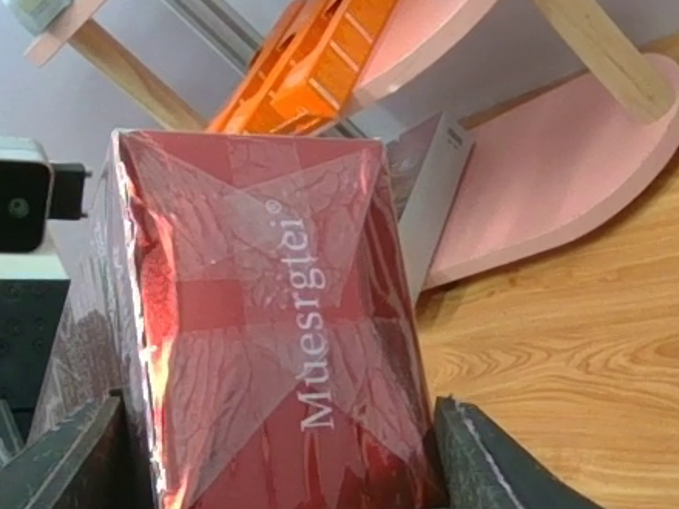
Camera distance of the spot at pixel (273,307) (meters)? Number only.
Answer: 0.133
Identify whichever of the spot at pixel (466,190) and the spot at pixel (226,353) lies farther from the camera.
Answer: spot at pixel (466,190)
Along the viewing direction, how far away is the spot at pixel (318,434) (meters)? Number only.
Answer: 0.126
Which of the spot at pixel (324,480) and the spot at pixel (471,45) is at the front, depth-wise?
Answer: spot at pixel (324,480)
